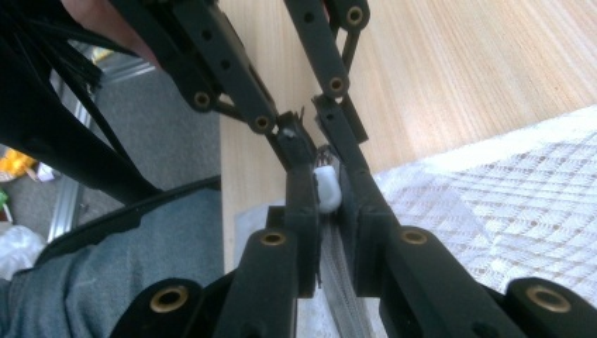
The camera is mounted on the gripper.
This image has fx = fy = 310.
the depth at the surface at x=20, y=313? Somewhere near 0.23 metres.
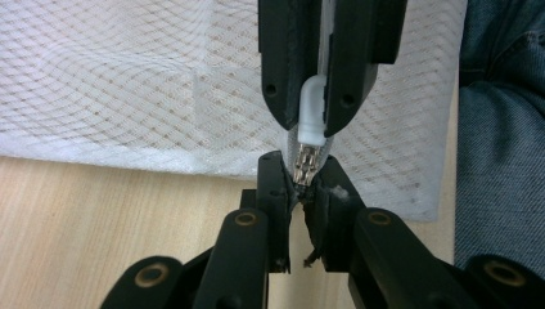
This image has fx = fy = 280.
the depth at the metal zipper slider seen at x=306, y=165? Somewhere near 0.08 metres.
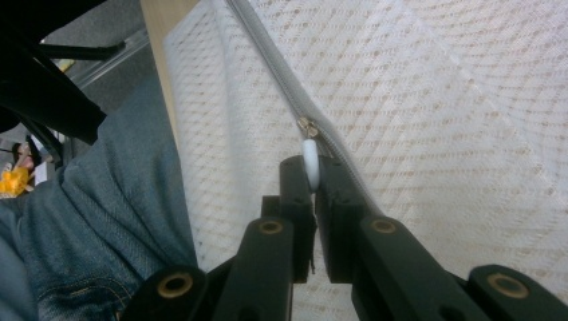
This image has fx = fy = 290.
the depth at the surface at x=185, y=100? Somewhere near 0.18 metres.
